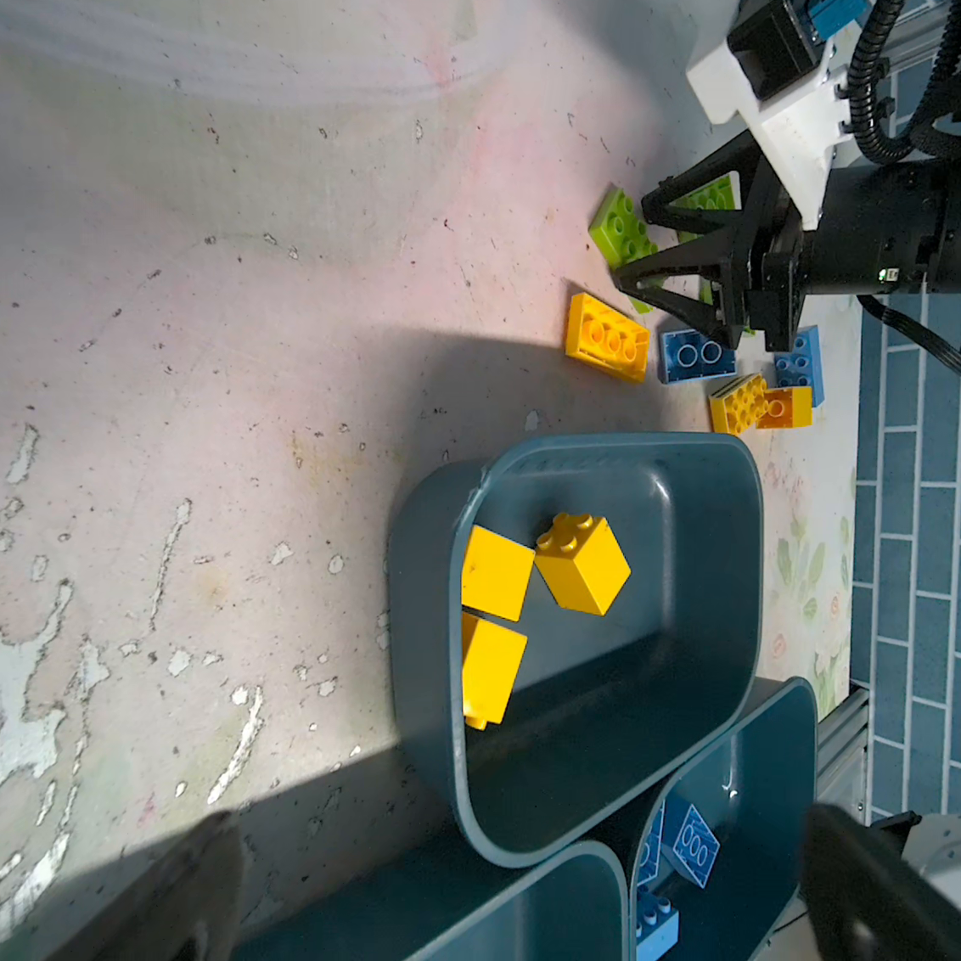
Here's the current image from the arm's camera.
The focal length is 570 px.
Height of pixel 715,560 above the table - 4.2 centimetres
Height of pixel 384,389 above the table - 0.0 centimetres
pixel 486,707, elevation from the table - 3.7 centimetres
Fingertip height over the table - 16.1 centimetres
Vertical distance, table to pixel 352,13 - 0.0 centimetres
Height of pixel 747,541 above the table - 6.2 centimetres
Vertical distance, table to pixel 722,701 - 6.3 centimetres
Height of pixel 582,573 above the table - 3.7 centimetres
